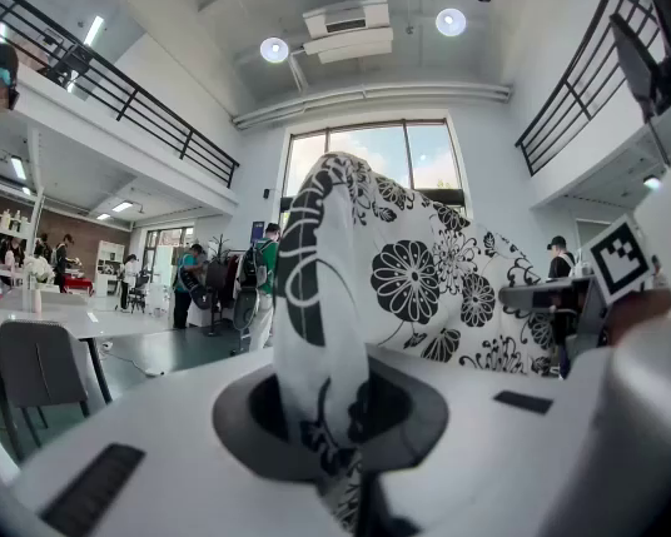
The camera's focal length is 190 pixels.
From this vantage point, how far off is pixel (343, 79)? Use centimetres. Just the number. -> 281.8
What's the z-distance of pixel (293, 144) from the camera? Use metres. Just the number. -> 3.608
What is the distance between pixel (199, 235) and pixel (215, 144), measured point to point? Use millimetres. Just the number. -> 2016
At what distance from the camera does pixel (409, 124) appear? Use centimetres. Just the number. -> 301.1
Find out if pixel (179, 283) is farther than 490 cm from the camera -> no
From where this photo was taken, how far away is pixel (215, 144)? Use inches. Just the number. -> 110.4
